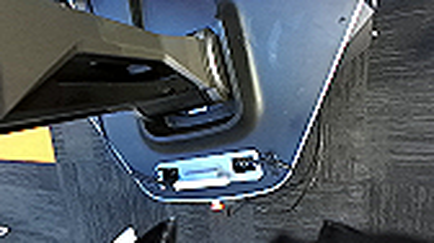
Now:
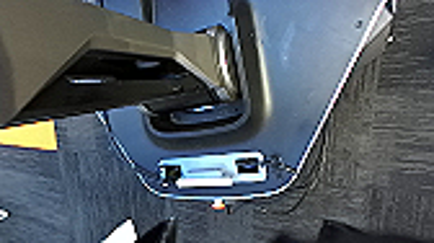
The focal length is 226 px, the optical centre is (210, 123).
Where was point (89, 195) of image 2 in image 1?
[89, 205]
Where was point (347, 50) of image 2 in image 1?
[332, 45]
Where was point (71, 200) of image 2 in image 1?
[71, 212]
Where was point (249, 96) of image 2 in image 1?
[240, 95]
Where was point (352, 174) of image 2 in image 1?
[349, 169]
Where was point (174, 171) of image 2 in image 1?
[171, 174]
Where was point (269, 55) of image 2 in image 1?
[258, 54]
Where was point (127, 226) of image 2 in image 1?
[129, 233]
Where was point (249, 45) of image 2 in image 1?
[237, 46]
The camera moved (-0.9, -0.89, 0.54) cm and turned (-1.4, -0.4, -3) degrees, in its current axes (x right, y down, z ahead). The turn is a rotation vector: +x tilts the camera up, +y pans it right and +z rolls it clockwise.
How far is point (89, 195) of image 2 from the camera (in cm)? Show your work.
Match in image 1: (89, 205)
Lens distortion: small
With the camera's turn undone = (89, 205) rotated by (1.4, 0.4, 3) degrees = (88, 192)
Parallax in y = 192 - 195 = -3 px, too small to triangulate
Estimated depth: about 106.4 cm
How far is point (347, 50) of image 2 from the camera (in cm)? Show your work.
Match in image 1: (332, 45)
Lens distortion: small
With the camera's turn undone = (332, 45) rotated by (1.4, 0.4, 3) degrees = (339, 45)
Parallax in x = 339 - 347 = -8 px, too small to triangulate
Estimated depth: about 34.8 cm
